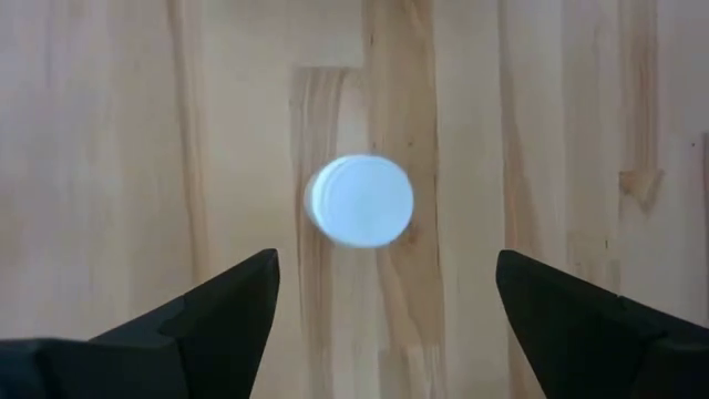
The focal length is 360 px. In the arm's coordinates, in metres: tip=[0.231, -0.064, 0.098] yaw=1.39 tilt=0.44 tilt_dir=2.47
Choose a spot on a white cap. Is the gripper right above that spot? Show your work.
White cap: pixel (359, 200)
Going straight down, the gripper lands at: (364, 254)
Error right in the image ≈ -0.002 m
Error up in the image ≈ 0.021 m
Image right, in the arm's axes = (cos(yaw), sin(yaw)) = (cos(1.39), sin(1.39)) = (0.180, 0.984)
Image up, in the arm's axes = (-sin(yaw), cos(yaw)) = (-0.984, 0.180)
Move = error right × image right + error up × image up = -0.002 × (0.180, 0.984) + 0.021 × (-0.984, 0.180) = (-0.021, 0.002) m
New position = tip + move = (0.231, -0.064) + (-0.021, 0.002) = (0.210, -0.062) m
Distance to move = √((-0.021)² + 0.002²) = 0.021 m
Lined up (within 0.02 m)? 0.021 ≥ 0.02, so no
